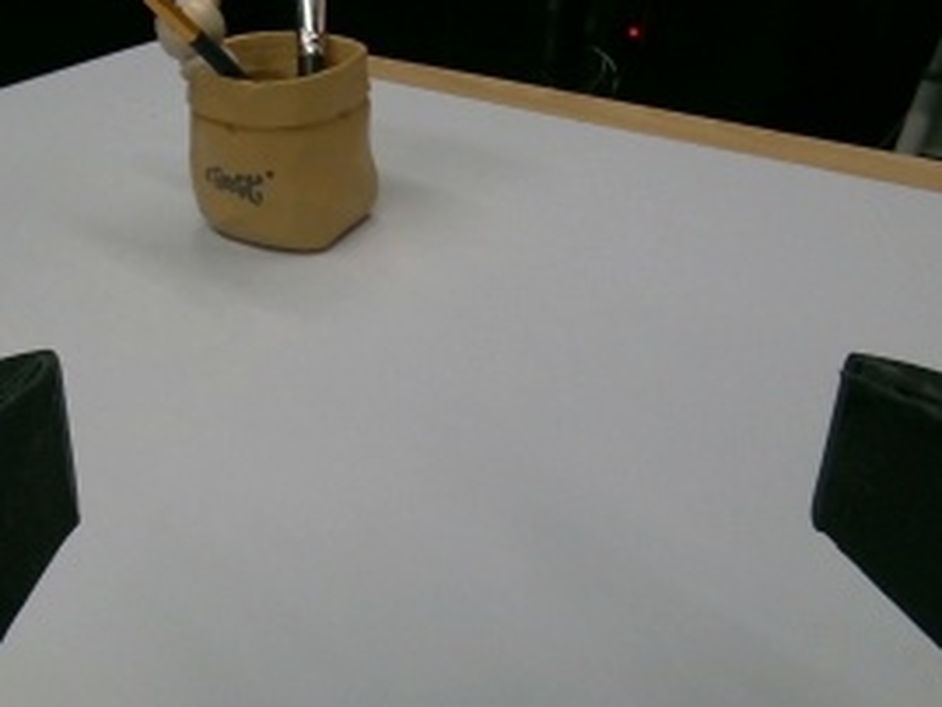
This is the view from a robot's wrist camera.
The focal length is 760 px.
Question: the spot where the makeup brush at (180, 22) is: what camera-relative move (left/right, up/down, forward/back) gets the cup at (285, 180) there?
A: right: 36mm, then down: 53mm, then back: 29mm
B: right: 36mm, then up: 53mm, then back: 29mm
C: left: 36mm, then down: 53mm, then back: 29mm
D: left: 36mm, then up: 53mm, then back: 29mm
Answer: D

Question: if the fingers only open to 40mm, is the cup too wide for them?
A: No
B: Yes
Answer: B

